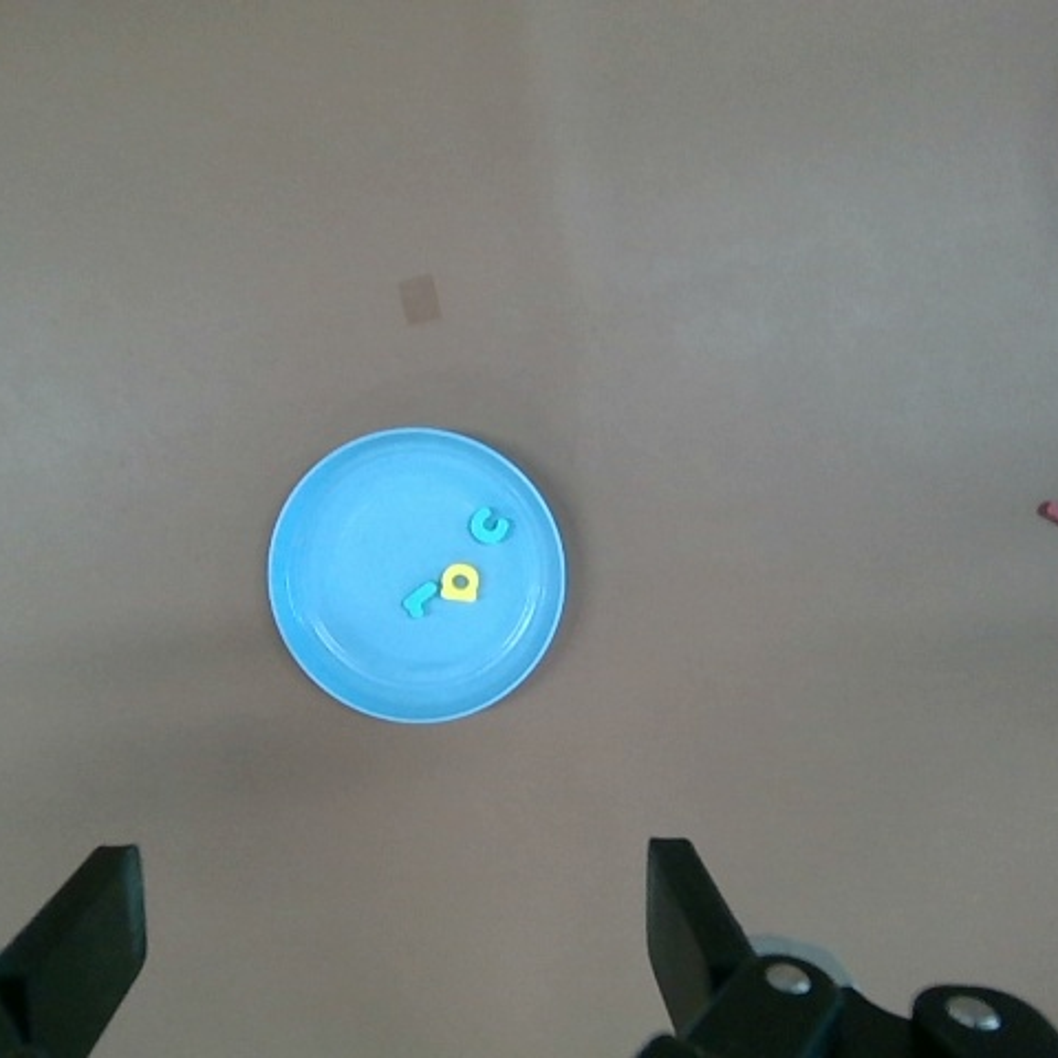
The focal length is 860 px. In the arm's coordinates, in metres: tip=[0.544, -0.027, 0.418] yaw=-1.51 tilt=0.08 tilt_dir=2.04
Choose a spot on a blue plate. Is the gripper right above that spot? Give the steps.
Blue plate: at (375, 523)
Spot straight below the gripper: (484, 556)
Offset right in the picture: about -0.074 m
Offset up in the picture: about 0.024 m
Picture right, in the arm's axes = (cos(yaw), sin(yaw)) = (cos(-1.51), sin(-1.51)) = (0.061, -0.998)
Picture up, in the arm's axes = (-sin(yaw), cos(yaw)) = (0.998, 0.061)
Move = offset right * picture right + offset up * picture up = -0.074 * (0.061, -0.998) + 0.024 * (0.998, 0.061) = (0.019, 0.075) m
Goal = tip + move = (0.544, -0.027) + (0.019, 0.075) = (0.563, 0.048) m
Length of the move = sqrt(0.019^2 + 0.075^2) = 0.077 m
Lined up (within 0.02 m)? 0.077 >= 0.02, so no
